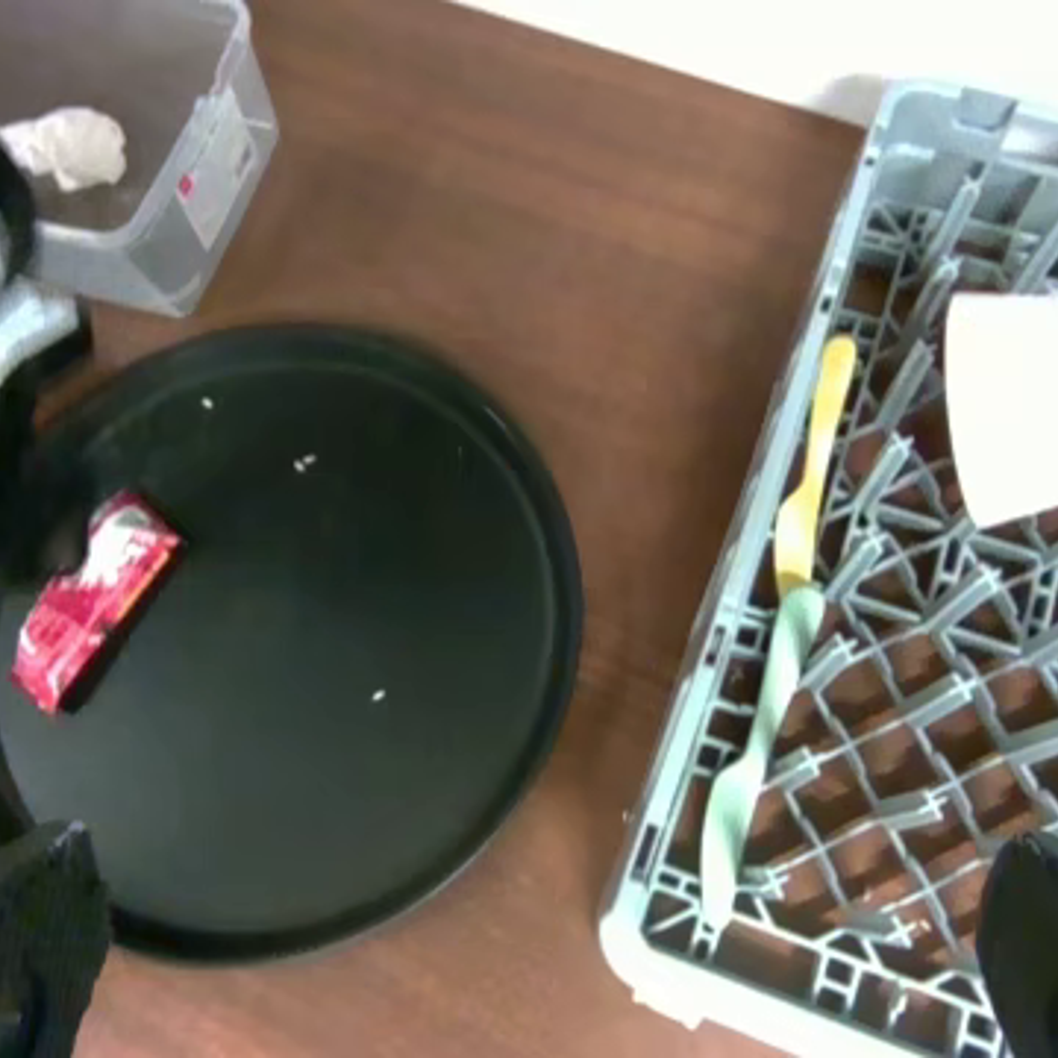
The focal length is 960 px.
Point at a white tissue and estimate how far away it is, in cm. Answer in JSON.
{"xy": [66, 145], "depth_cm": 62.6}
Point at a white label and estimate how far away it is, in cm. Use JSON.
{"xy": [210, 180], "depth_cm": 58.1}
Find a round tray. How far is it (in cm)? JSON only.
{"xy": [301, 745], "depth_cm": 51.7}
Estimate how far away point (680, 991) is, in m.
0.440
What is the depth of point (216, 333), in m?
0.590
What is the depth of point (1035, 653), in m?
0.482
